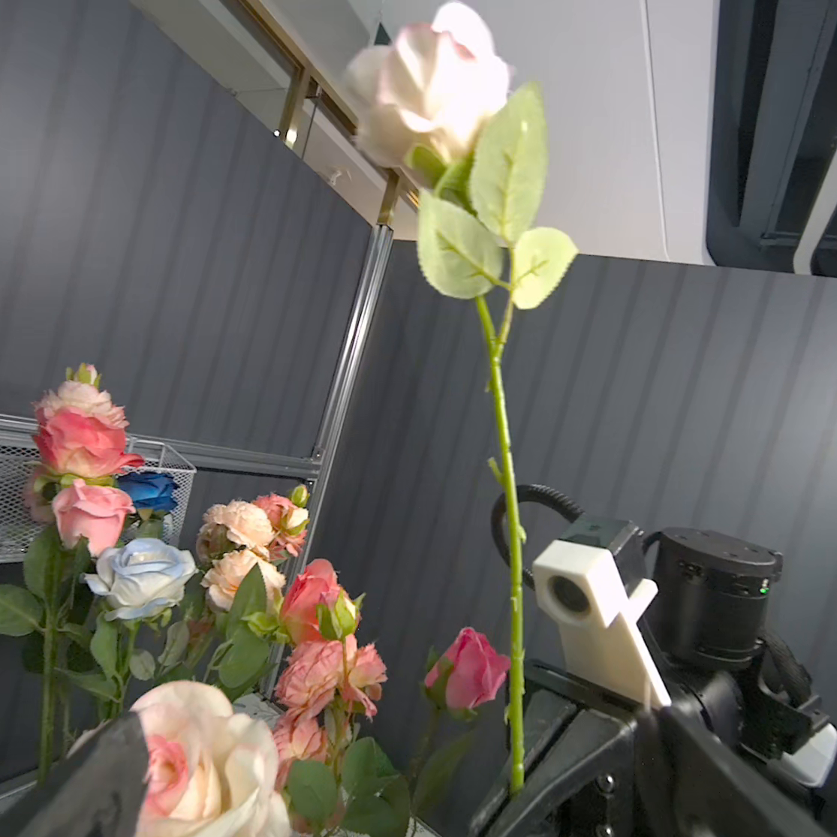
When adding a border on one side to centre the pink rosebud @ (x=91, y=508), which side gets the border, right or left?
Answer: left
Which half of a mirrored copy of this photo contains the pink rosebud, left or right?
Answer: right
